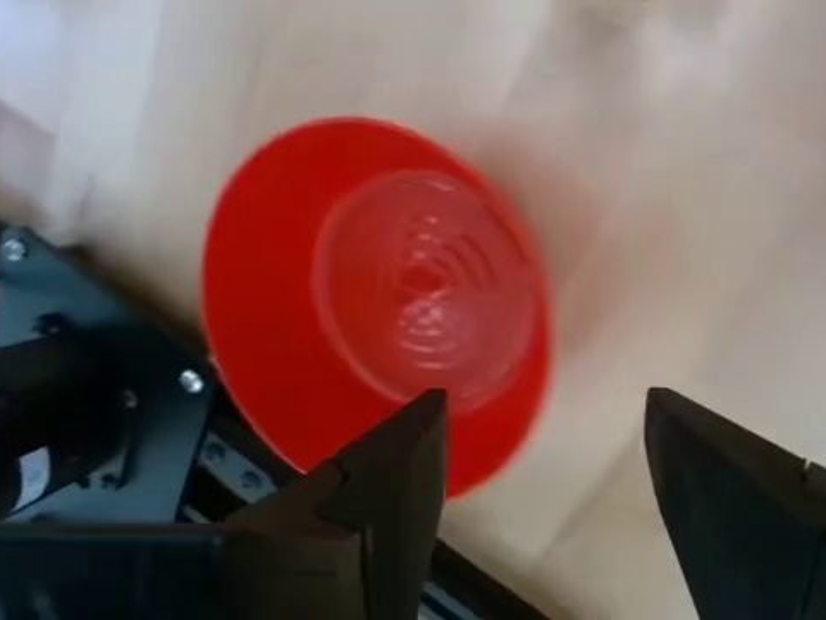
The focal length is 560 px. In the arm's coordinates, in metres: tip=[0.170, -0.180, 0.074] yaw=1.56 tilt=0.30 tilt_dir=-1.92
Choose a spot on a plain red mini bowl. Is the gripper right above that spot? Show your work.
Plain red mini bowl: pixel (376, 295)
Spot straight below the gripper: (581, 310)
Error right in the image ~ -0.072 m
Error up in the image ~ 0.003 m
Image right, in the arm's axes = (cos(yaw), sin(yaw)) = (cos(1.56), sin(1.56)) = (0.011, 1.000)
Image up, in the arm's axes = (-sin(yaw), cos(yaw)) = (-1.000, 0.011)
Move = error right * image right + error up * image up = -0.072 * (0.011, 1.000) + 0.003 * (-1.000, 0.011) = (-0.004, -0.072) m
Target = tip + move = (0.170, -0.180) + (-0.004, -0.072) = (0.166, -0.252) m
Length of the move = sqrt((-0.004)**2 + (-0.072)**2) = 0.072 m
Lined up (within 0.02 m)? 0.072 >= 0.02, so no
